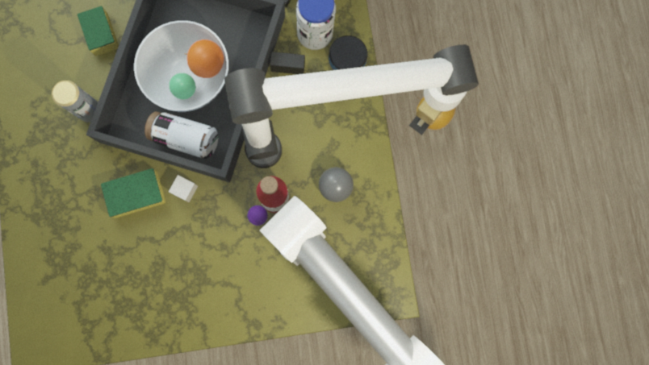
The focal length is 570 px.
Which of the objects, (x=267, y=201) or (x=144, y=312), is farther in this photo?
(x=144, y=312)

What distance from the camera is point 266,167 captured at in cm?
122.6

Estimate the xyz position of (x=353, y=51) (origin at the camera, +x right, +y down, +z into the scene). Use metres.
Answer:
(0.064, -0.287, 1.242)

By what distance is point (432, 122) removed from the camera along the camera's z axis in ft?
3.57

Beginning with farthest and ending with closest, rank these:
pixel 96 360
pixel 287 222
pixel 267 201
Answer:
pixel 96 360
pixel 267 201
pixel 287 222

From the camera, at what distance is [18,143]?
122.2 cm

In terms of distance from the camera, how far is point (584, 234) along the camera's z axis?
2.11m

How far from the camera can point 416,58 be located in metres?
2.19

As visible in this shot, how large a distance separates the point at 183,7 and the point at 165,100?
0.743 ft

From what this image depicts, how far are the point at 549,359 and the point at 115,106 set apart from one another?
1703 mm

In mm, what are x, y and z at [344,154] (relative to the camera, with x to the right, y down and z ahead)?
(43, -62, 1244)

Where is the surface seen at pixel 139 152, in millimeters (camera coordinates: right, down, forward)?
(-388, -63, 1180)

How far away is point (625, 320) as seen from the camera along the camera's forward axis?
207.1cm

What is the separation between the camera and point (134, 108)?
1239mm

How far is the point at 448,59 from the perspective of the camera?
36.31 inches

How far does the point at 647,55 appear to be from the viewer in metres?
2.22

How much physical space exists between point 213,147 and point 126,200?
0.21m

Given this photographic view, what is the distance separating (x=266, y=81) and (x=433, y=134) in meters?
1.40

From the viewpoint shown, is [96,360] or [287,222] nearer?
[287,222]

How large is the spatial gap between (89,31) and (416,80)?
2.459ft

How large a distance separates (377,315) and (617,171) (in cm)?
166.0

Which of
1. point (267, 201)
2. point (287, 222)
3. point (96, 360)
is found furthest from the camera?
point (96, 360)
